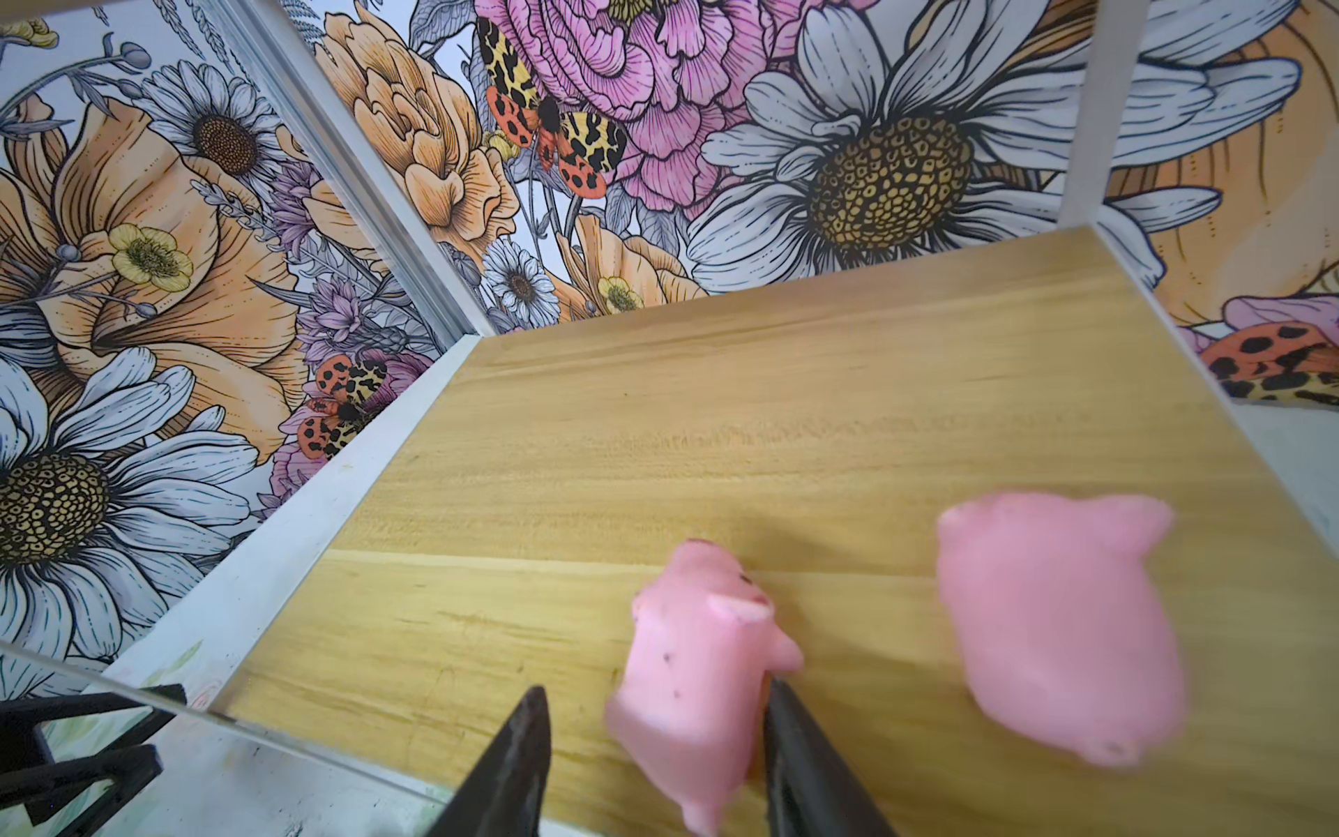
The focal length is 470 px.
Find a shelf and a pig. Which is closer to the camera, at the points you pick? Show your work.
Shelf: pixel (724, 434), depth ≈ 16.3 cm
Pig: pixel (689, 653), depth ≈ 8.6 cm
Comparison: 8.6 < 16.3
Closer: pig
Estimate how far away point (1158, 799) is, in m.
0.075
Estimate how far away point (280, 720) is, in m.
0.147
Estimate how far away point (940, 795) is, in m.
0.084
